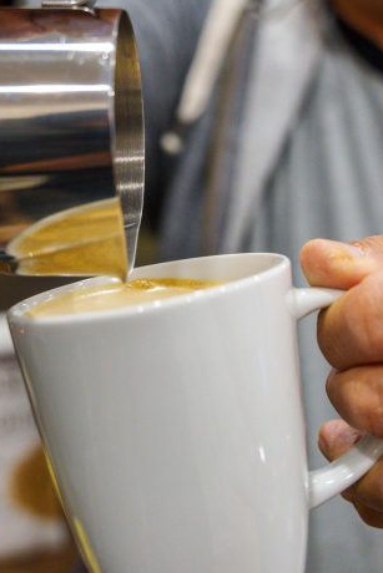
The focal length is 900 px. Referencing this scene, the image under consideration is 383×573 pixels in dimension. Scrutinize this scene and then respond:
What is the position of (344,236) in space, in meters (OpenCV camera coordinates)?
(0.10, -0.03, 0.57)

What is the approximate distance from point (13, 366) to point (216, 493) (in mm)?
453

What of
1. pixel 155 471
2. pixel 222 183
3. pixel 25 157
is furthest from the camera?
pixel 222 183

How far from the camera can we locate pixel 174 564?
33 cm

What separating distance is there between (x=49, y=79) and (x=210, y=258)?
0.13 meters

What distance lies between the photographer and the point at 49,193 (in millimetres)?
261

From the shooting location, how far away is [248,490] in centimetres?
32

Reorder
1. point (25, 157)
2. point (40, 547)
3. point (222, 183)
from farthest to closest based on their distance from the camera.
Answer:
point (40, 547) > point (222, 183) > point (25, 157)

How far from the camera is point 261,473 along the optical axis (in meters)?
0.32

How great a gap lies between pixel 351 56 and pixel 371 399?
46cm

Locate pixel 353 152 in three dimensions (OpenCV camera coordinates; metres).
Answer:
(0.12, -0.10, 0.64)

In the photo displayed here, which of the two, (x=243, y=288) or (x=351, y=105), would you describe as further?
(x=351, y=105)

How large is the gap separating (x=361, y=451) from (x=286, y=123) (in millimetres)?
358

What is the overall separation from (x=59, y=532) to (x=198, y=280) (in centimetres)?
47

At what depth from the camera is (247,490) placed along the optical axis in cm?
32

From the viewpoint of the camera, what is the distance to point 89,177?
0.26 metres

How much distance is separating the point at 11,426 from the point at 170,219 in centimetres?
22

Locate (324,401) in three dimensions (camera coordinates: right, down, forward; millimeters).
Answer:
(61, 51, 416)

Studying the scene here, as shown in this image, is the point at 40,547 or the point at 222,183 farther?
the point at 40,547

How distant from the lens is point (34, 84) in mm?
256

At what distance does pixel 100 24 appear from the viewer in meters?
0.27

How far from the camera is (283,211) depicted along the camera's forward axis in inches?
24.3

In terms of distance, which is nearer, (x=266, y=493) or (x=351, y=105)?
(x=266, y=493)
